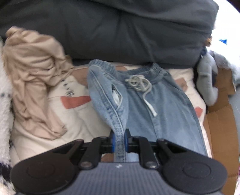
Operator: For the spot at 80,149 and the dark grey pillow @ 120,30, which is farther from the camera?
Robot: the dark grey pillow @ 120,30
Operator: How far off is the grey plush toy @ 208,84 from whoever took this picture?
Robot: approximately 41.6 centimetres
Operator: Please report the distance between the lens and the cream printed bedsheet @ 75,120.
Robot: approximately 26.5 centimetres
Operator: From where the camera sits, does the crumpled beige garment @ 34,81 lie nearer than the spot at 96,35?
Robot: yes
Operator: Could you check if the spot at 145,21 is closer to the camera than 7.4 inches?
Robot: no
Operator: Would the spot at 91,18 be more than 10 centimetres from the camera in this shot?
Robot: yes
